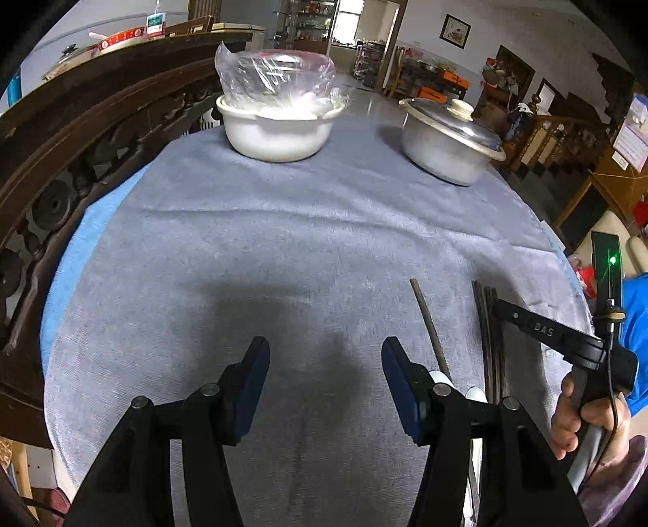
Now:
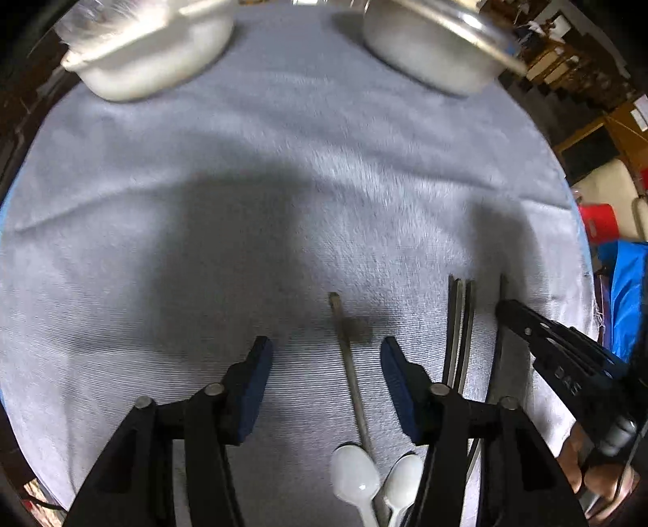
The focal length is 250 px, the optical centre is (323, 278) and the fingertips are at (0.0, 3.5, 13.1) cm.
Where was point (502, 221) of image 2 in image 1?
[501, 257]
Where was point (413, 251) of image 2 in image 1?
[450, 266]
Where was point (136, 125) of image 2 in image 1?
[273, 177]
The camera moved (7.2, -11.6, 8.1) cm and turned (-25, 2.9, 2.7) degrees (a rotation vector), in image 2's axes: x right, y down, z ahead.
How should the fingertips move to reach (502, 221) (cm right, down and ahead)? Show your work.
In image 1: (501, 257)
Lens distortion: large, but it mostly cancels out here
Without the rotation = (501, 257) rotated by (25, -2.9, -2.7) degrees = (504, 128)
Parallax in y = 128 - 221 = -93 px
Pixels from centre = 128 - 278 = -150 px
Depth = (focal length * move down - pixels from centre * move ahead) / parallax = (250 * (-11.6) - (-150) * 8.1) / (-93) = (-2900 - (-1215)) / (-93) = -1685 / (-93) = 18.1 cm
Right of the camera: about 16.4 cm
Down from the camera: about -5.2 cm
From the fingertips = (right, down, depth) - fingertips = (16.4, -5.2, 18.1) - (0.0, 3.5, 13.1) = (16.4, -8.7, 5.0) cm
Between the fingers? no
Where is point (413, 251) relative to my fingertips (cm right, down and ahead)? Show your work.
In image 1: (450, 266)
Lens distortion: small
Without the rotation = (450, 266) rotated by (25, -2.9, -2.7) degrees = (446, 142)
Parallax in y = 142 - 251 = -109 px
Pixels from centre = 142 - 278 = -136 px
Depth = (focal length * move down - pixels from centre * move ahead) / parallax = (250 * (-11.6) - (-136) * 8.1) / (-109) = (-2900 - (-1101.6)) / (-109) = -1798.4 / (-109) = 16.5 cm
Right of the camera: about 6.3 cm
Down from the camera: about -1.8 cm
From the fingertips = (right, down, depth) - fingertips = (6.3, -1.8, 16.5) - (0.0, 3.5, 13.1) = (6.3, -5.3, 3.4) cm
Between the fingers? no
